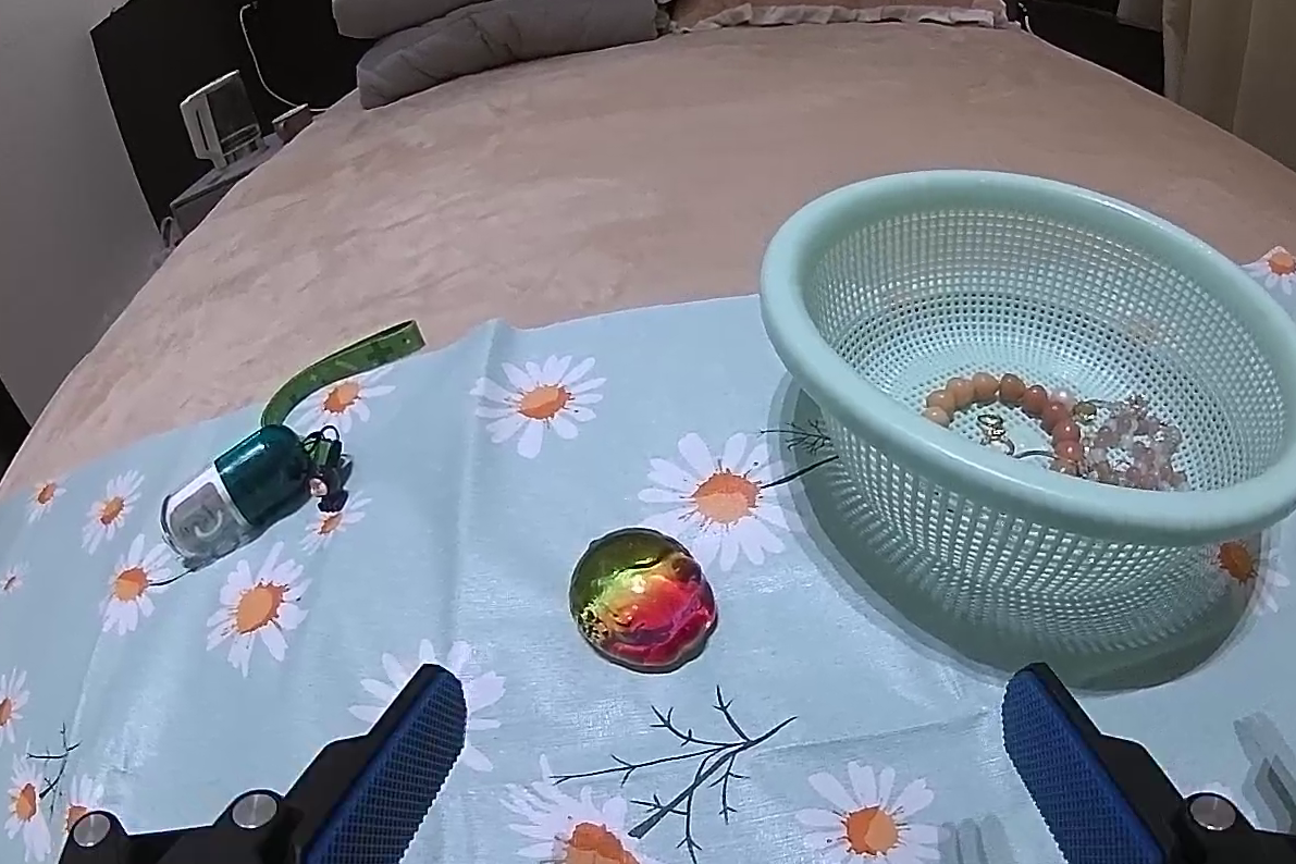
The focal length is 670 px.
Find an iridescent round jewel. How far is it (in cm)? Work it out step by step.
Pixel: (643, 602)
Edge pixels: (606, 535), (677, 669)
Size in pixels = sqrt((677 - 606)^2 + (669 - 535)^2) = 152 px
Actual size: about 4.7 cm
Distance from the camera = focal length * actual size / size in pixels = 670 * 4.7 / 152 = 20.7 cm
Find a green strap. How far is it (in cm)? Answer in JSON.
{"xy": [337, 366], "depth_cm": 31.6}
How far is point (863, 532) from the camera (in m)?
0.227
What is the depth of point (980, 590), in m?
0.210
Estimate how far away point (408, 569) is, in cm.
23.1
